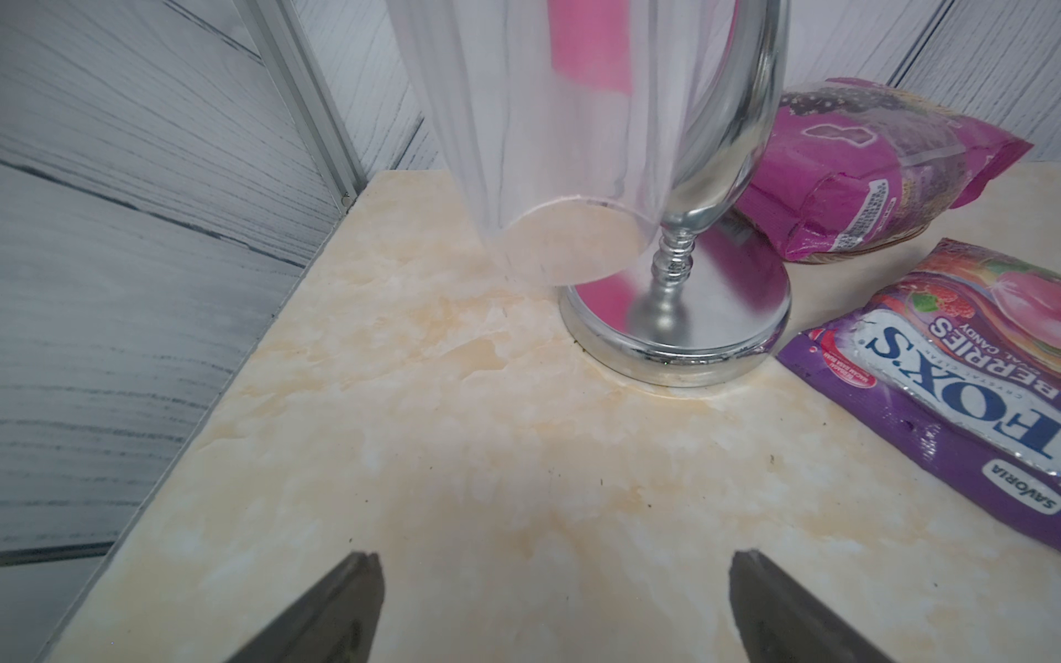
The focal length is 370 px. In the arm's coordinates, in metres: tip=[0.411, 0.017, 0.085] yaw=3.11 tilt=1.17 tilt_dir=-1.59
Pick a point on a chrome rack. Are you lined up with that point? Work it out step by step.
Chrome rack: pixel (678, 338)
Spot straight below the gripper: (546, 598)
Error right in the image ≈ 0.073 m
Error up in the image ≈ 0.105 m
Image right, in the arm's axes = (cos(yaw), sin(yaw)) = (cos(3.11), sin(3.11)) = (-1.000, 0.032)
Image up, in the arm's axes = (-sin(yaw), cos(yaw)) = (-0.032, -1.000)
Move = error right × image right + error up × image up = 0.073 × (-1.000, 0.032) + 0.105 × (-0.032, -1.000) = (-0.076, -0.103) m
New position = tip + move = (0.411, 0.017) + (-0.076, -0.103) = (0.335, -0.086) m
Distance to move = √((-0.076)² + (-0.103)²) = 0.128 m
Lined up (within 0.02 m)? 0.128 ≥ 0.02, so no
